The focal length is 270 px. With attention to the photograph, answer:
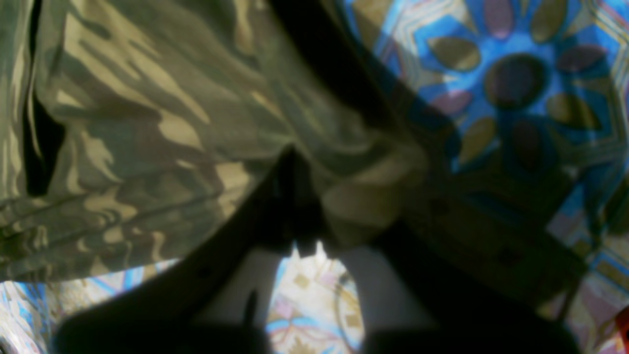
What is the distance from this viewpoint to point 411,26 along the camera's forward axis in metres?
0.09

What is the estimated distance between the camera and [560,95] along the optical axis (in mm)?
91

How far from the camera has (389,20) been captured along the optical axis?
86 millimetres

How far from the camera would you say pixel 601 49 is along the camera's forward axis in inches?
3.31

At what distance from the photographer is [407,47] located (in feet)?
0.28

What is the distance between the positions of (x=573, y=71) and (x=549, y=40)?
0.043 ft

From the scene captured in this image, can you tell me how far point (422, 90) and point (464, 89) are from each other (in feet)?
0.04

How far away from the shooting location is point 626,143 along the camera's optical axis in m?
0.09

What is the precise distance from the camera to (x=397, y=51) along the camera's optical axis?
0.09 metres

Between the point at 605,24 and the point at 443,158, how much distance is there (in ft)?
0.20

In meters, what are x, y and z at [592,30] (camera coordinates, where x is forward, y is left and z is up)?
(0.083, -0.088, 0.046)

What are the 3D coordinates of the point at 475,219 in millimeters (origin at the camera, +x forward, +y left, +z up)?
(97, -58, -15)

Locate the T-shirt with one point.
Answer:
[147, 128]

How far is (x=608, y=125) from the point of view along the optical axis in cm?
9.0

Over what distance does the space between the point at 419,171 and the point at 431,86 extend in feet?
0.10
